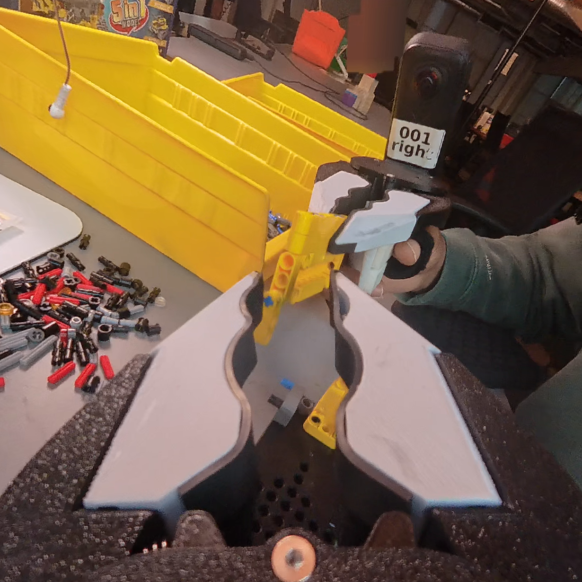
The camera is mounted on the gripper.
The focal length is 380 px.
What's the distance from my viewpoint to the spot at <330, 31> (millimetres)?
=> approximately 2825 millimetres
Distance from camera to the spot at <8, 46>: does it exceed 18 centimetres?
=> yes
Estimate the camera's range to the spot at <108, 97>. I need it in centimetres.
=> approximately 28.1 centimetres
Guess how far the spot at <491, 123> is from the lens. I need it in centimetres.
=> approximately 443.5 centimetres
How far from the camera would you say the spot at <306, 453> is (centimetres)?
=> approximately 19.8 centimetres
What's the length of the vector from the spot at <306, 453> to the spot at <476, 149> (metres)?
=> approximately 5.217 metres
